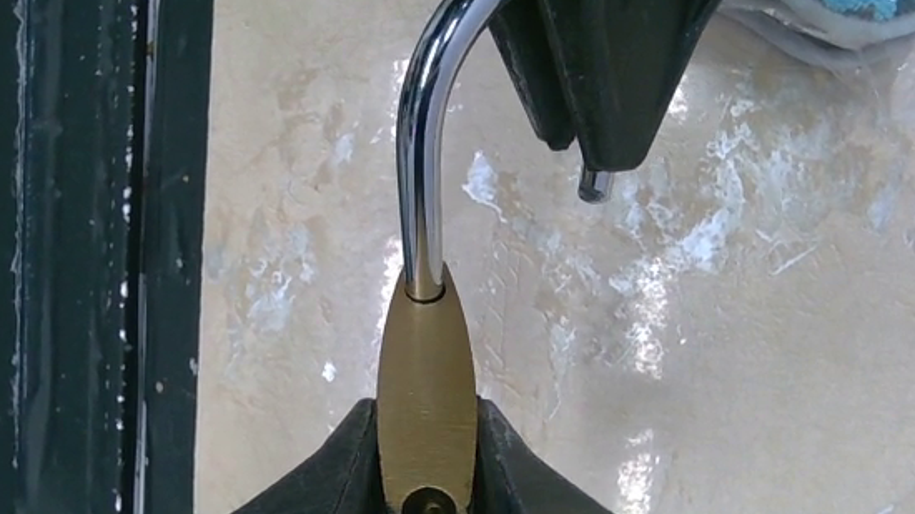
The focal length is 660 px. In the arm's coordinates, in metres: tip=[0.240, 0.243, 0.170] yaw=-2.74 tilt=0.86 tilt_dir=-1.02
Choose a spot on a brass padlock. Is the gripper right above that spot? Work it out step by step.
Brass padlock: at (428, 400)
Where the gripper would land: (429, 413)
Error right in the picture ≈ 0.007 m
Error up in the picture ≈ 0.008 m
Picture right, in the arm's axes = (cos(yaw), sin(yaw)) = (cos(-2.74), sin(-2.74)) = (-0.920, -0.391)
Picture up, in the arm's axes = (-sin(yaw), cos(yaw)) = (0.391, -0.920)
Move = error right * picture right + error up * picture up = 0.007 * (-0.920, -0.391) + 0.008 * (0.391, -0.920) = (-0.003, -0.010) m
New position = tip + move = (0.240, 0.243) + (-0.003, -0.010) = (0.237, 0.233) m
Distance to move = sqrt((-0.003)^2 + (-0.010)^2) = 0.010 m
Lined up (within 0.02 m)? 0.010 < 0.02, so yes
